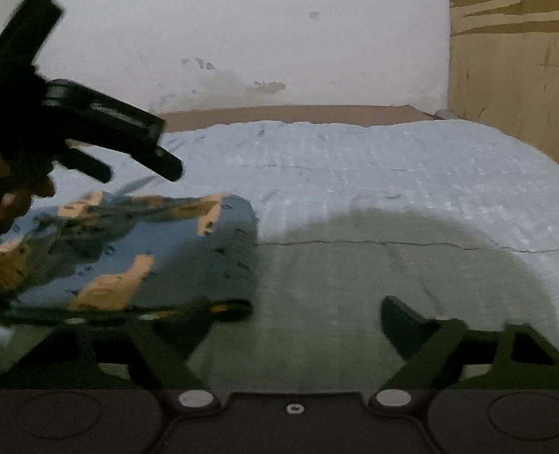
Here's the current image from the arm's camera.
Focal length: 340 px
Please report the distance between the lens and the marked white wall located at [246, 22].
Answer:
50.6 in
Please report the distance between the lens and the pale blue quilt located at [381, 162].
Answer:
17.4 in
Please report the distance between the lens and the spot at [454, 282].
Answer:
7.7 in
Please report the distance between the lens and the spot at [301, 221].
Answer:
11.6 in
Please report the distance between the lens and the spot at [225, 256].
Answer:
8.6 in
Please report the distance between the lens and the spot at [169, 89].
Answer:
57.8 in
